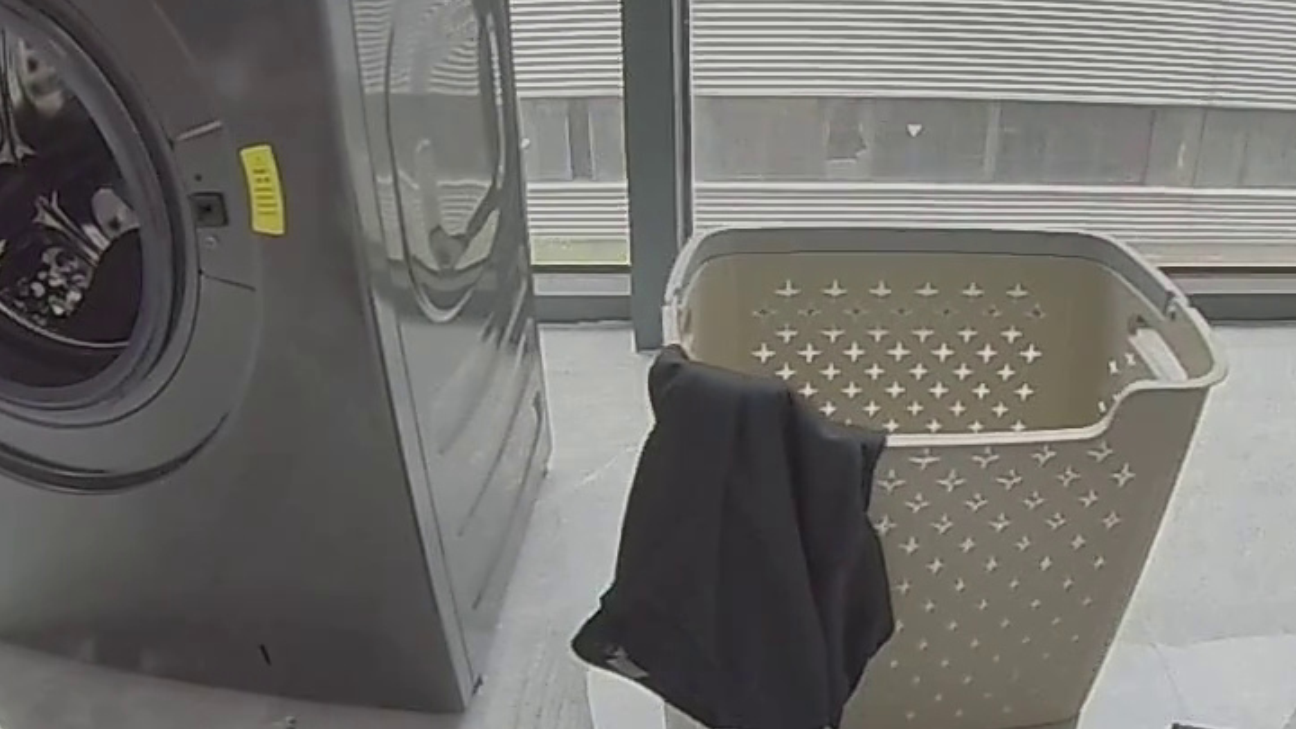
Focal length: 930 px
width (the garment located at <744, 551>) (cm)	19
